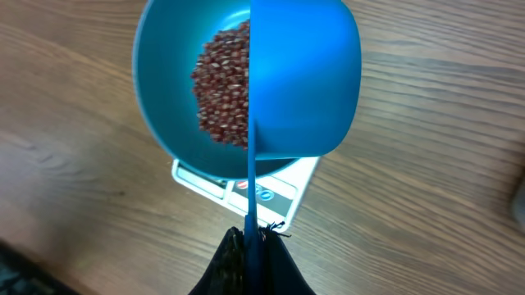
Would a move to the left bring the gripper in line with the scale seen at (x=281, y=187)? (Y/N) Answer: N.
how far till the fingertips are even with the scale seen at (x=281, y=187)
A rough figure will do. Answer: Roughly 0.16 m ahead of the tips.
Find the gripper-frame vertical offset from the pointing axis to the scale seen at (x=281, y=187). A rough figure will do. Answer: It's 0.08 m down in the gripper's frame.
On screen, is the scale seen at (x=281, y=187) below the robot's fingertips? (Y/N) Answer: N.
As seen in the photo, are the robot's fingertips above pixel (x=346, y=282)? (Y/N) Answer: Y.
